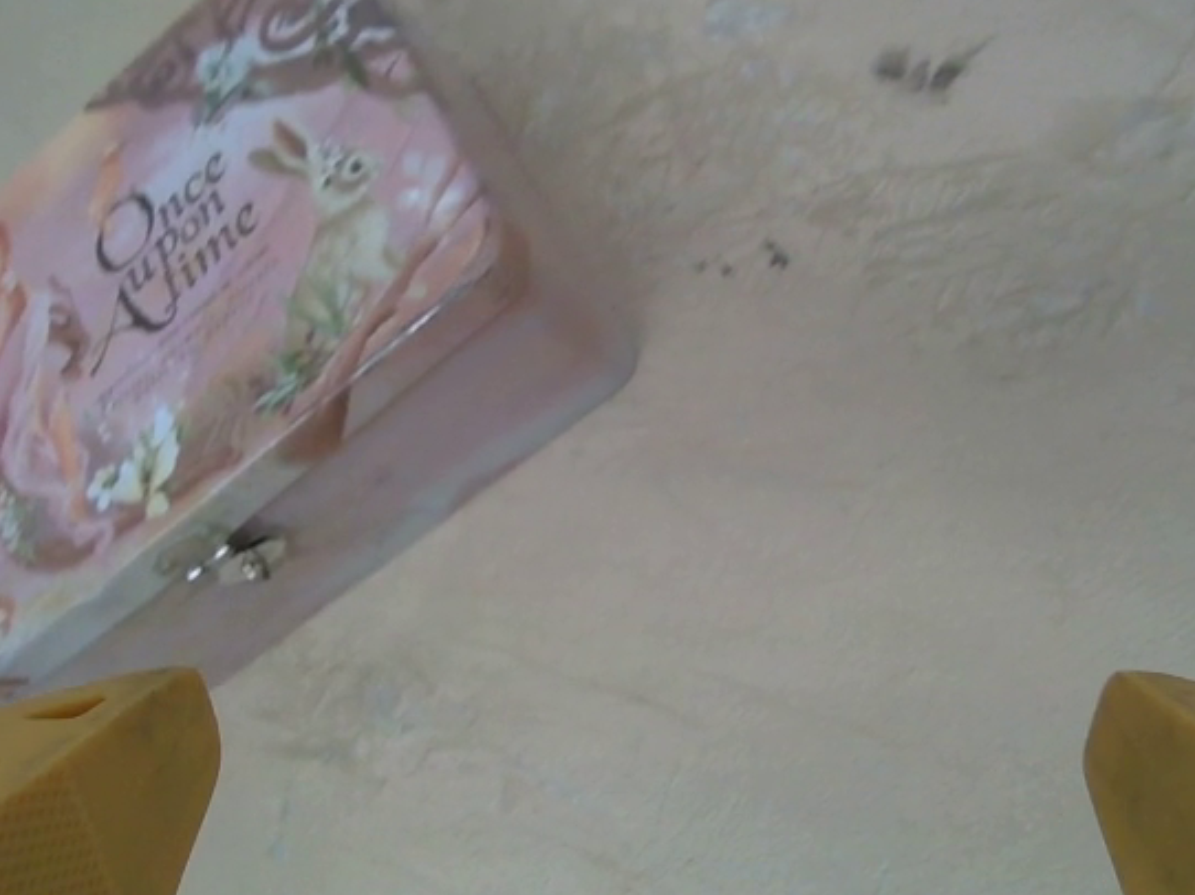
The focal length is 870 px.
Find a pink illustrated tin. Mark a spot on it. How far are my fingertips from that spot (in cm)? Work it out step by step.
Where the fingertips would meet: pixel (649, 711), depth ≈ 9.4 cm
Pink illustrated tin: pixel (267, 314), depth ≈ 23.5 cm
Forward = object depth − fingertip depth = 23.5 − 9.4 = 14.1 cm
Right of the fingertips ≈ -10.3 cm
Down from the fingertips ≈ -5.7 cm
Distance = √(forward² + right² + down²) = √(14.1² + (-10.3)² + (-5.7)²) = 18.4 cm
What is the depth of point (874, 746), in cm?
22.1
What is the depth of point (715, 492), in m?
0.26
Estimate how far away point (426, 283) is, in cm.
21.3
